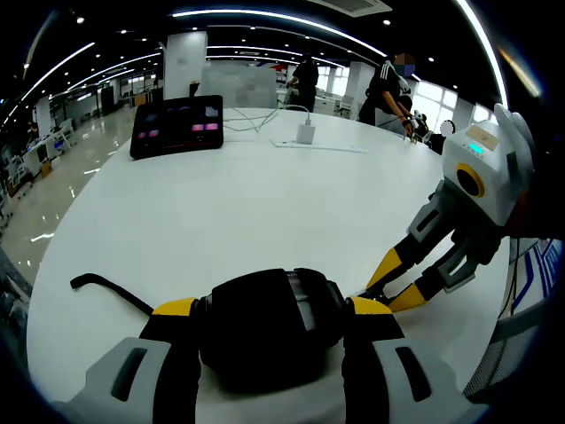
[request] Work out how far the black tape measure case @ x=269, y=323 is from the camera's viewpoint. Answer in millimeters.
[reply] 72 millimeters
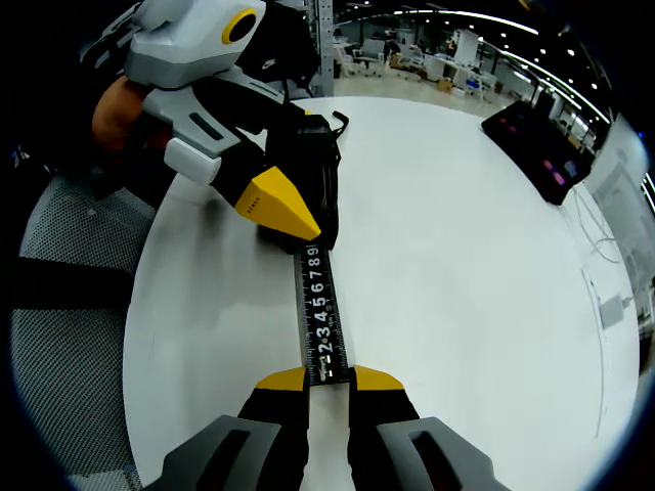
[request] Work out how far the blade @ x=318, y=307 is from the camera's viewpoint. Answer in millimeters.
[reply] 126 millimeters
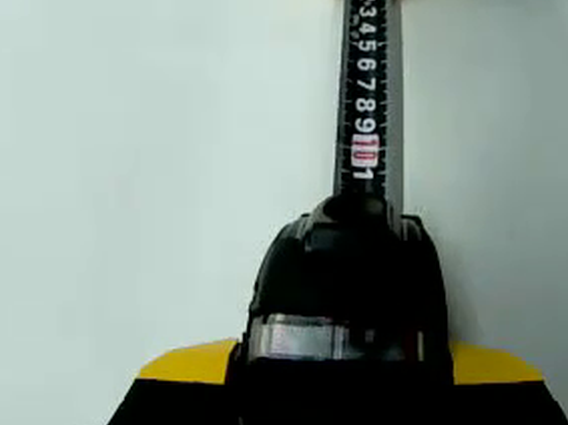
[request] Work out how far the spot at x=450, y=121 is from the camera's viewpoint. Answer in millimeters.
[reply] 180 millimeters
